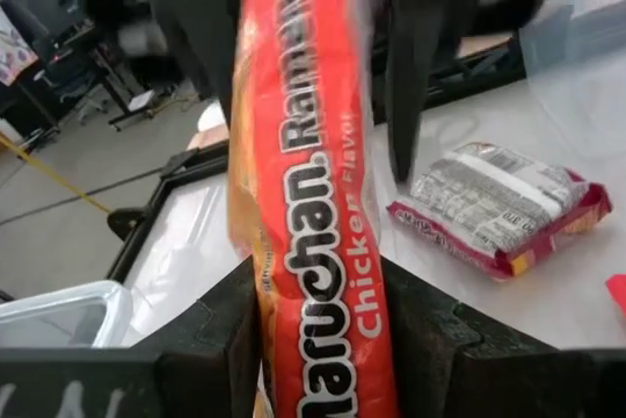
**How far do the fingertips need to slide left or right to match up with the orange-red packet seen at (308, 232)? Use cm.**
left 0.5

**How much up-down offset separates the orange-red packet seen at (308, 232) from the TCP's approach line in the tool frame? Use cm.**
up 2.5

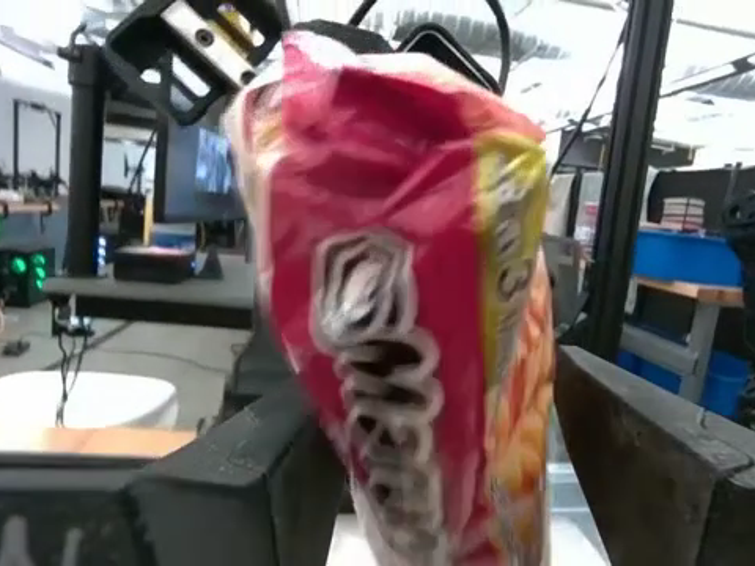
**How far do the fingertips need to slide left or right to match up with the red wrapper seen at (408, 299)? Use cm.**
left 1.0

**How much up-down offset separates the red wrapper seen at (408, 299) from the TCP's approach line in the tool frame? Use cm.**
up 3.3

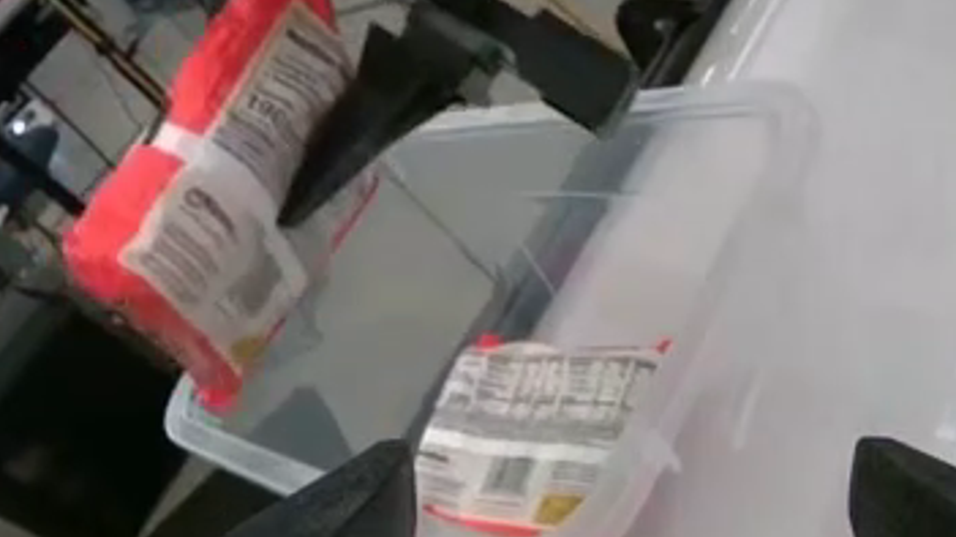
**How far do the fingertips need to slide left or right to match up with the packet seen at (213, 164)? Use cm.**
left 10.6

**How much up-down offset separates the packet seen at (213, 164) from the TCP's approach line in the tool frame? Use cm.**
up 1.7

